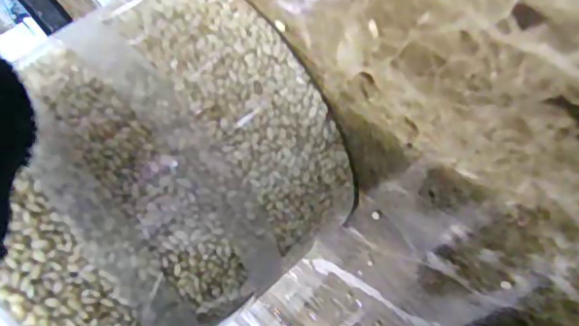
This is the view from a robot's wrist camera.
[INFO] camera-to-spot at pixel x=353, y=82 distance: 11 cm
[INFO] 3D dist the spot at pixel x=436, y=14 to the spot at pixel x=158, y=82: 5 cm
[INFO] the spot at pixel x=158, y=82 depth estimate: 10 cm
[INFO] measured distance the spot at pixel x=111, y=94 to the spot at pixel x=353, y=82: 5 cm
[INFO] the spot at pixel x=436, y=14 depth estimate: 8 cm
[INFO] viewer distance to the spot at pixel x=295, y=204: 11 cm
